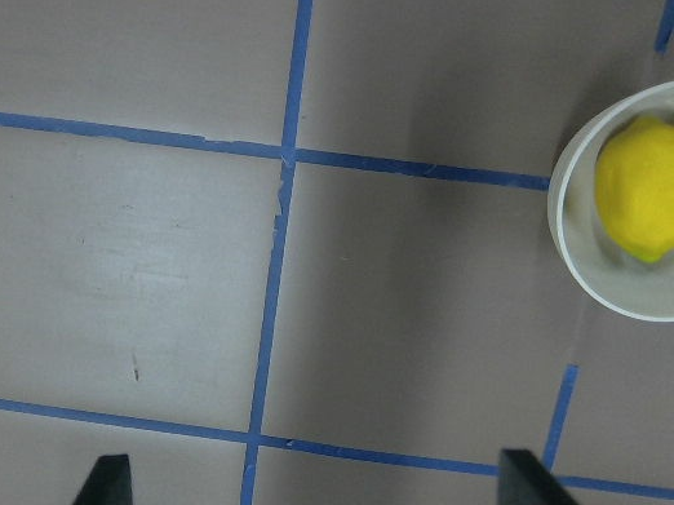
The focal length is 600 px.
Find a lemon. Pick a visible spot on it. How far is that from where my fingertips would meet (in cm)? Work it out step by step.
Where the fingertips would meet: pixel (310, 463), depth ≈ 16.0 cm
Lemon: pixel (635, 163), depth ≈ 37.8 cm
Ahead = object depth - fingertip depth = 37.8 - 16.0 = 21.8 cm
Right of the fingertips ≈ 22.3 cm
Down from the fingertips ≈ -11.2 cm
Straight-line distance = √(ahead² + right² + down²) = √(21.8² + 22.3² + (-11.2)²) = 33.1 cm
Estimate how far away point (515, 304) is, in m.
0.460
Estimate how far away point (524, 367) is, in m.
0.472
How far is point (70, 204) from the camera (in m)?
0.464
